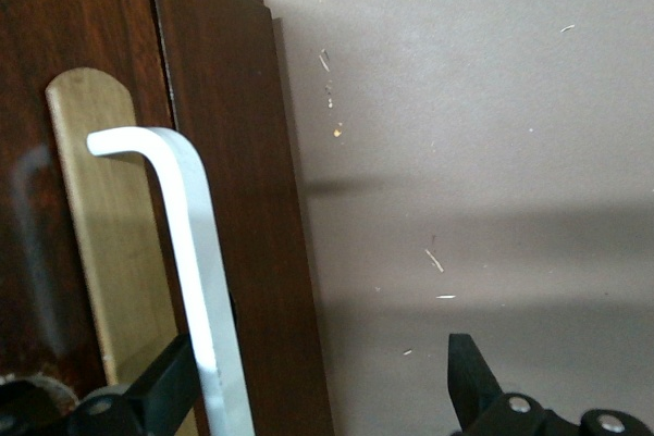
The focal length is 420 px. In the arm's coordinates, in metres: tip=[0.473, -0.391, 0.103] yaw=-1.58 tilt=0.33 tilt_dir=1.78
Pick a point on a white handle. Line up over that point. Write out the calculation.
White handle: pixel (175, 159)
Going straight down, the gripper lands at: (390, 255)
Error right in the picture: about -0.030 m
Error up in the picture: about 0.076 m
Picture right, in the arm's axes = (cos(yaw), sin(yaw)) = (cos(-1.58), sin(-1.58)) = (-0.009, -1.000)
Picture up, in the arm's axes = (-sin(yaw), cos(yaw)) = (1.000, -0.009)
Move = error right * picture right + error up * picture up = -0.030 * (-0.009, -1.000) + 0.076 * (1.000, -0.009) = (0.076, 0.029) m
Target = tip + move = (0.473, -0.391) + (0.076, 0.029) = (0.549, -0.362) m
Distance to move = sqrt(0.076^2 + 0.029^2) = 0.081 m
Already lined up (within 0.02 m)? 0.081 >= 0.02, so no
